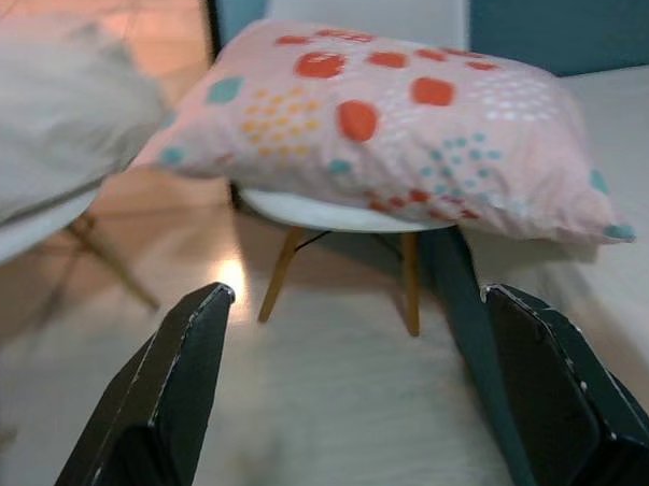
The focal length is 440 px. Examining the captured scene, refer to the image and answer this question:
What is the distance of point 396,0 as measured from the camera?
0.814m

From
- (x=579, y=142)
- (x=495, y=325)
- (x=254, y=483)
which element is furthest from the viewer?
(x=254, y=483)

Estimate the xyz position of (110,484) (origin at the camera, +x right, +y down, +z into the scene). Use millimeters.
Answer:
(-30, 34, 62)

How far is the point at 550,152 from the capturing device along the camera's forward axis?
1.798 ft

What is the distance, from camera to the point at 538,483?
0.269 ft

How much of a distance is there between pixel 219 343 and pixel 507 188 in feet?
1.742

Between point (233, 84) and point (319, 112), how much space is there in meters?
0.137

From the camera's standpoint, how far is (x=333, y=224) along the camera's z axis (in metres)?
0.695

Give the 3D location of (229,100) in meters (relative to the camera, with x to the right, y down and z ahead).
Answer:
(-0.130, -0.196, 0.611)

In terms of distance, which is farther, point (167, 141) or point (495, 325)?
point (167, 141)

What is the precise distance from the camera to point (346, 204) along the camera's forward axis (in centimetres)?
67.3

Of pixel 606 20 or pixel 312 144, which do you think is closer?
pixel 312 144

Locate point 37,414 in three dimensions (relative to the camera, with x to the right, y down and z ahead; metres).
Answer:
(-0.561, 0.335, 0.872)

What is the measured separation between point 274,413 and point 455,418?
0.365m

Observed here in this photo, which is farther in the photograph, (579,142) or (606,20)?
(606,20)

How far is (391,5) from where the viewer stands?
81.7cm

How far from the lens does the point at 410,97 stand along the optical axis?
1.862ft

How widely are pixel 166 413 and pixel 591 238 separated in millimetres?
603

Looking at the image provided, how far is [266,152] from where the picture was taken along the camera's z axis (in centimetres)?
60.6

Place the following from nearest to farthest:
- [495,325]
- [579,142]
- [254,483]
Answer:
1. [495,325]
2. [579,142]
3. [254,483]

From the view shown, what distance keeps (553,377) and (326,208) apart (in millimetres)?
603

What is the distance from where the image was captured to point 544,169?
54.8cm
